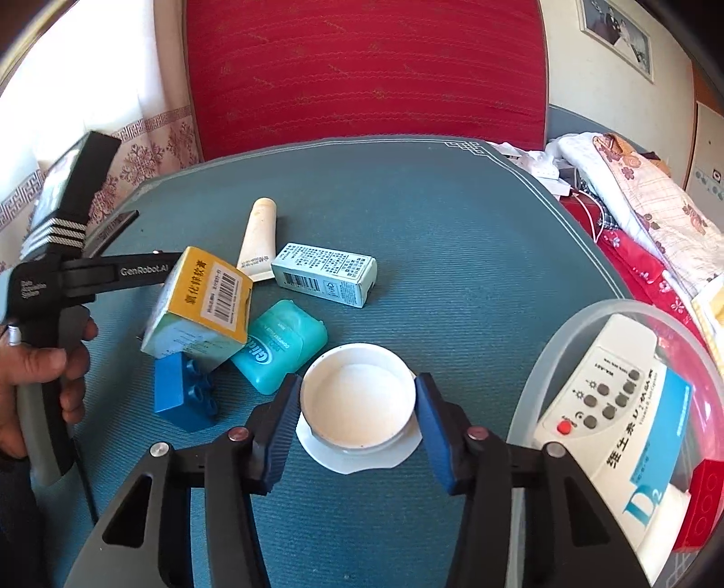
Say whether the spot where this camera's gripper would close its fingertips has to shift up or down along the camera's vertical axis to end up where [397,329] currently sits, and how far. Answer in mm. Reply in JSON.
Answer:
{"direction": "up", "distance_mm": 24}

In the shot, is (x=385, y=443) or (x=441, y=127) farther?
(x=441, y=127)

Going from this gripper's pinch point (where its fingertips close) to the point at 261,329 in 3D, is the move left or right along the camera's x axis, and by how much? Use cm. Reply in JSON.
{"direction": "left", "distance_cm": 5.3}

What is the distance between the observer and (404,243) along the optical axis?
0.708 ft

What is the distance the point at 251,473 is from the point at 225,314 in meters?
0.081

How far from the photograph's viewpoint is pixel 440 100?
923 mm

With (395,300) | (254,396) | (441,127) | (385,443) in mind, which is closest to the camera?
(385,443)

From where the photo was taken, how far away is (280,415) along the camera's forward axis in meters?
0.085

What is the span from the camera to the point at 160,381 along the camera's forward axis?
0.352ft

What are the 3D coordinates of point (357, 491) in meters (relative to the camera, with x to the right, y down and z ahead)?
(0.000, 0.080, 0.102)

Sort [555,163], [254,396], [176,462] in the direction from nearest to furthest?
[176,462] < [254,396] < [555,163]

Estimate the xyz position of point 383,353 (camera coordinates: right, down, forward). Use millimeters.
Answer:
(11, 18, 114)

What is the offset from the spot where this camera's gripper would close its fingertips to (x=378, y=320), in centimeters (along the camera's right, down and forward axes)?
(1.2, -2.9, 3.6)

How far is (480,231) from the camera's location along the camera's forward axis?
0.742 ft

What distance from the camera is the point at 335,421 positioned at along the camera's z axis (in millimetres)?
101

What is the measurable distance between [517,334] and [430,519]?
11.8cm

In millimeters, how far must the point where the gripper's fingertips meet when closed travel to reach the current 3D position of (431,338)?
53

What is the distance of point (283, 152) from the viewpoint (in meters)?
0.421

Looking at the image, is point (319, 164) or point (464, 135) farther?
point (464, 135)

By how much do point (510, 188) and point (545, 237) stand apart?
11.4cm

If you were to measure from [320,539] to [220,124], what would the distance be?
4.246 ft

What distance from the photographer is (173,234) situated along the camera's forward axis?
26.5 cm

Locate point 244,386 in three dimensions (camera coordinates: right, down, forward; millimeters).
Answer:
(-62, 43, 139)

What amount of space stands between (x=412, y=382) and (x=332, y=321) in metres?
0.074

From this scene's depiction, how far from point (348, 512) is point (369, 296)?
5.02 inches

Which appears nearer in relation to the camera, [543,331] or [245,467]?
[245,467]

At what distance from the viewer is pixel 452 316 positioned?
164 mm
